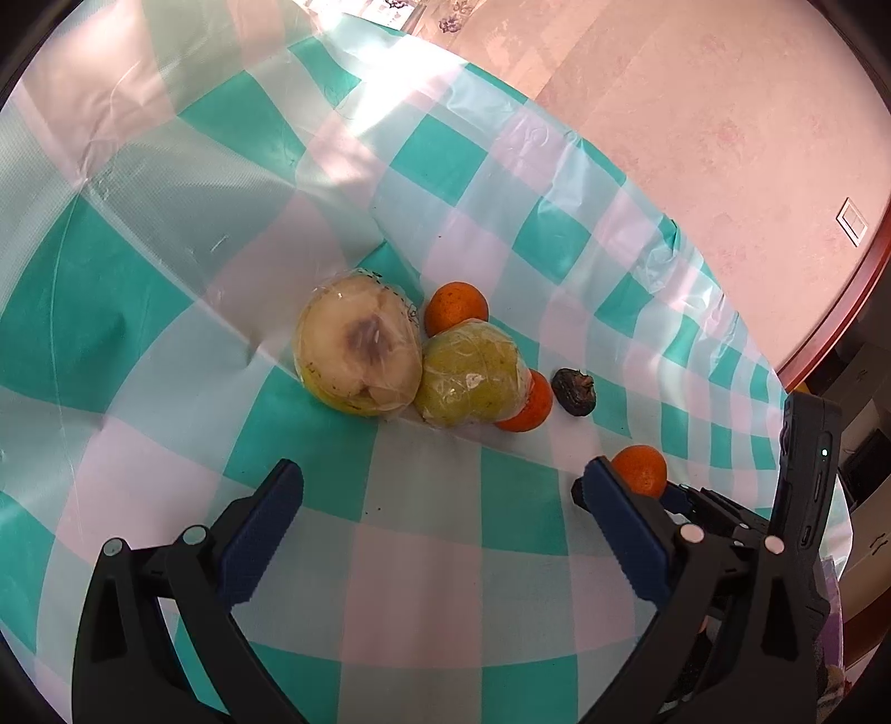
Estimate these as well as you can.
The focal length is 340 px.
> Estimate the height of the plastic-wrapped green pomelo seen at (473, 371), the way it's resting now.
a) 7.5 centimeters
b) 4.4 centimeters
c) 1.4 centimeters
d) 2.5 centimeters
b)
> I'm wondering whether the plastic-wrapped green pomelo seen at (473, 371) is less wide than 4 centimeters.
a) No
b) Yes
a)
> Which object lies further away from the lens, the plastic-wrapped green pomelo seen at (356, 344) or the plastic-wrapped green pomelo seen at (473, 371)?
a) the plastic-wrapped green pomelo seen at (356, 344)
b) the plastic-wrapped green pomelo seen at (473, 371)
b)
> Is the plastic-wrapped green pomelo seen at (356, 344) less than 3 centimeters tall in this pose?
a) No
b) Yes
a)
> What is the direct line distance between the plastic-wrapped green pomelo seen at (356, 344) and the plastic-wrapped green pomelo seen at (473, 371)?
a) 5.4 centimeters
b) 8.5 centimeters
a)
